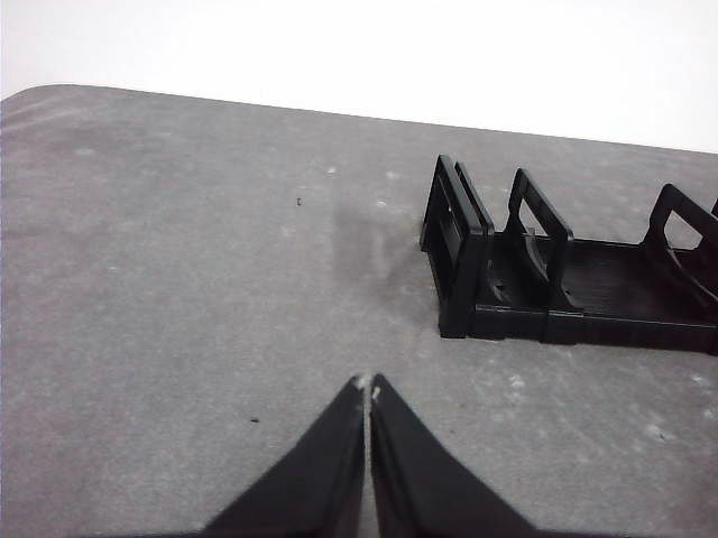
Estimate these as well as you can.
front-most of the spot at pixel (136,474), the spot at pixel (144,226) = the spot at pixel (136,474)
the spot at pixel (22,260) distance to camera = 0.342 m
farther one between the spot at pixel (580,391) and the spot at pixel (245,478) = the spot at pixel (580,391)
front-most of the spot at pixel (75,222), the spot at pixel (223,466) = the spot at pixel (223,466)
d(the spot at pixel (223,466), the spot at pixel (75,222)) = 0.255 m
